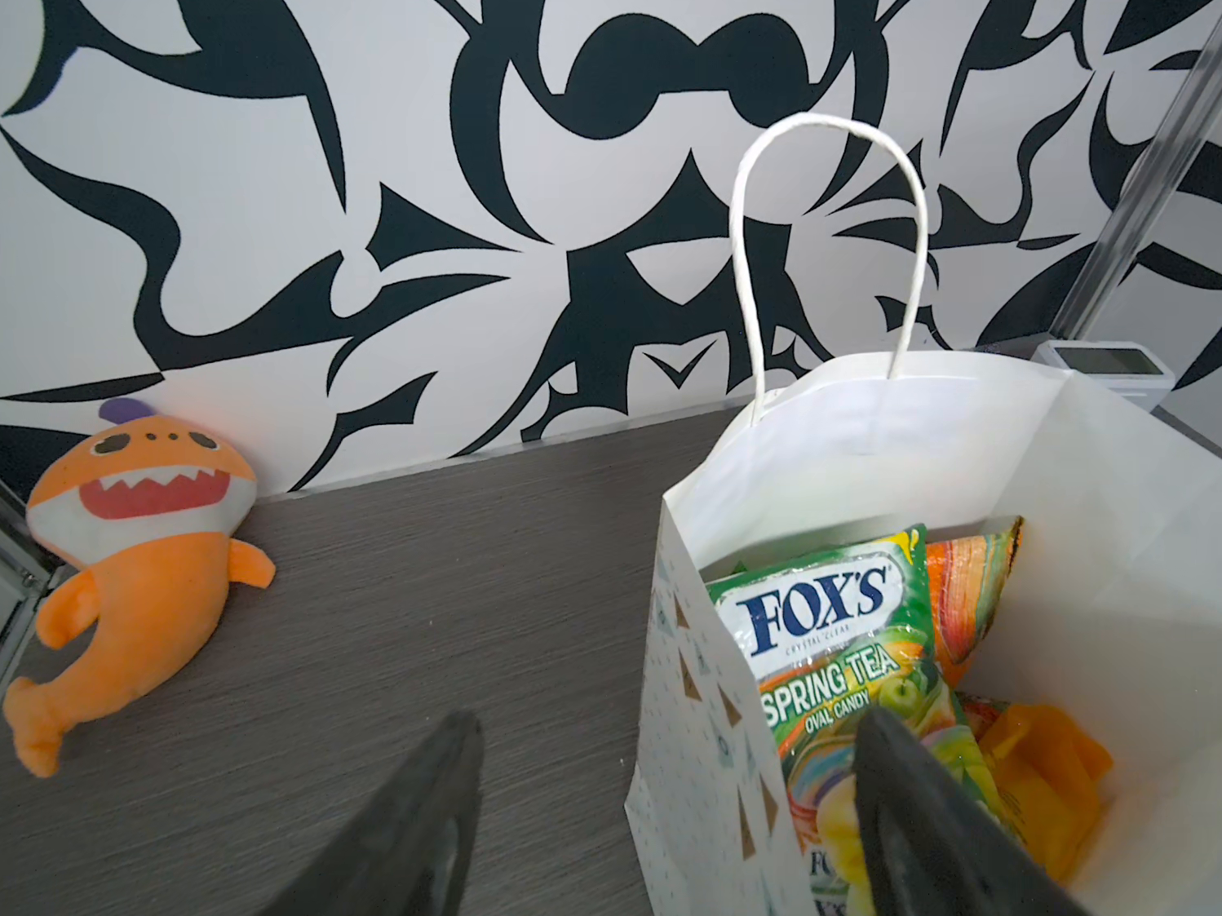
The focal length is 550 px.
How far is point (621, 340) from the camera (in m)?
0.567
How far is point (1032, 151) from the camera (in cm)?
60.3
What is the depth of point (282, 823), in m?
0.330
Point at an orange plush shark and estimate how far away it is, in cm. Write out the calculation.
Location: (139, 504)
Edge pixels: (29, 503), (184, 664)
Apparent span = √((184 - 29)² + (664 - 503)²) = 223 px
True span ≈ 14.8 cm
Depth = focal length × true span / apparent span = 550 × 14.8 / 223 = 36.5 cm
